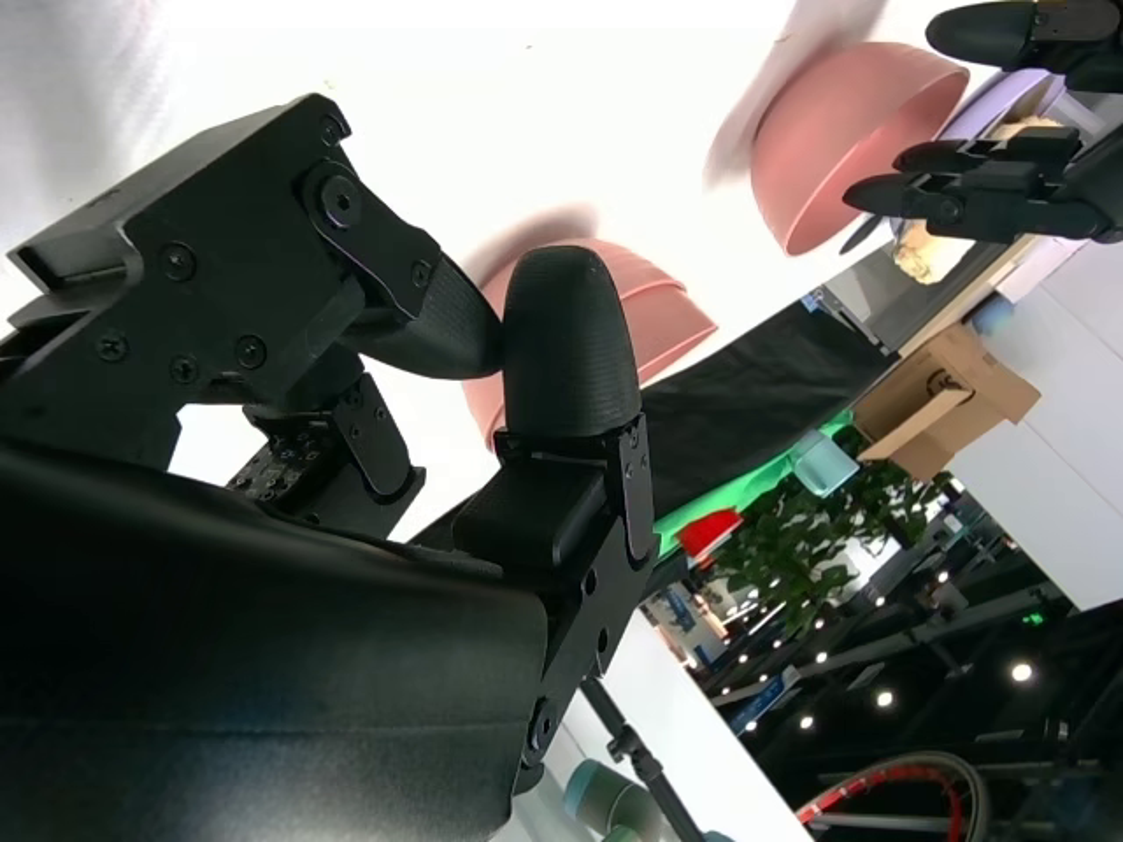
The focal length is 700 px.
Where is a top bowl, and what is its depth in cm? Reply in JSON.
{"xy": [836, 130], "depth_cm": 32.3}
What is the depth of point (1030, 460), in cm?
204.1
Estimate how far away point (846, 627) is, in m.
4.700
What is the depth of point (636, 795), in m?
1.683
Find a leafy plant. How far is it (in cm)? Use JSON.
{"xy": [793, 530], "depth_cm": 361.1}
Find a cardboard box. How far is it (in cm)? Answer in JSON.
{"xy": [950, 393], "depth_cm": 184.4}
